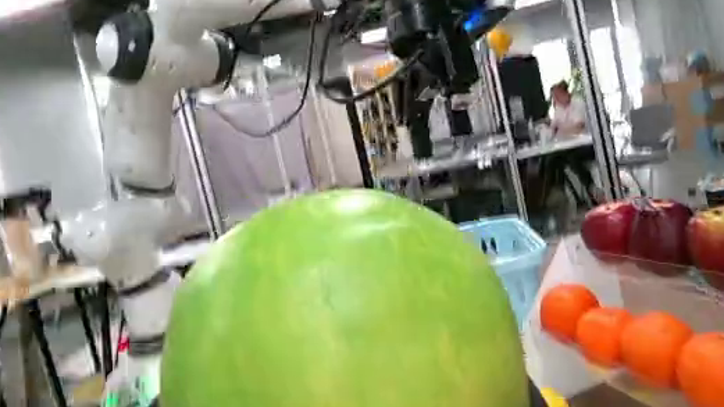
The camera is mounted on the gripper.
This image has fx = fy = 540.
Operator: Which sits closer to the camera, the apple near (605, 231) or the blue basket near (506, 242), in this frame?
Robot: apple
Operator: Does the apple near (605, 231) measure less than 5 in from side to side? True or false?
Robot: true
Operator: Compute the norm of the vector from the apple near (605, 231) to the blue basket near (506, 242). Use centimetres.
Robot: 42.4
